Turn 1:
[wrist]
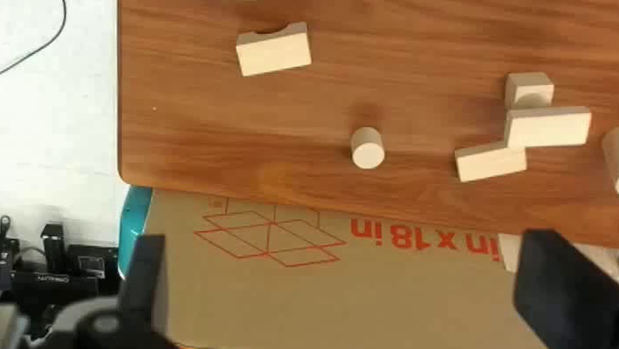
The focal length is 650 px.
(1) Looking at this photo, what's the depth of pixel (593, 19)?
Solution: ~57.5 centimetres.
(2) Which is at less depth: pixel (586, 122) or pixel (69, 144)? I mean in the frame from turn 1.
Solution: Pixel (586, 122).
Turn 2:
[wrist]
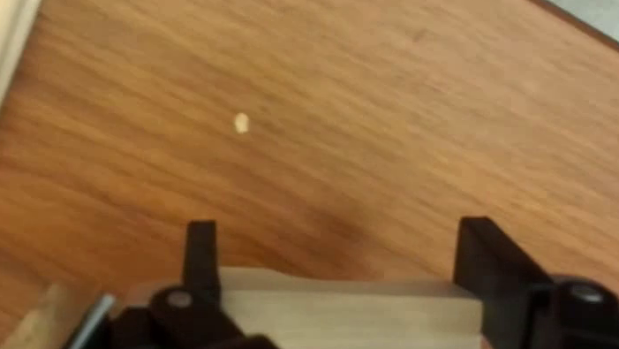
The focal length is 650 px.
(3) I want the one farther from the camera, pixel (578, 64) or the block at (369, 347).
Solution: Pixel (578, 64).
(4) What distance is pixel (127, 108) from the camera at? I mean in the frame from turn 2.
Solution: ~18.4 centimetres.
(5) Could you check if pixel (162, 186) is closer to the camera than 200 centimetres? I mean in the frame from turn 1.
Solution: Yep.
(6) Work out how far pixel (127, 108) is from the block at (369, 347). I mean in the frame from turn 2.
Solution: ~9.5 centimetres.
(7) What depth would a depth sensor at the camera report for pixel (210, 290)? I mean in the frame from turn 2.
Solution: ~12.5 centimetres.
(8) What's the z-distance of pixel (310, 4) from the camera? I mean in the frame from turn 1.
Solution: ~56.4 centimetres.
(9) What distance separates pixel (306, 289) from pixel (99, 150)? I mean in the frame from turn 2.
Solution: ~7.7 centimetres.
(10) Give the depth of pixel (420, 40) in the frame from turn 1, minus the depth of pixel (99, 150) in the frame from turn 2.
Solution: 40.0 centimetres.
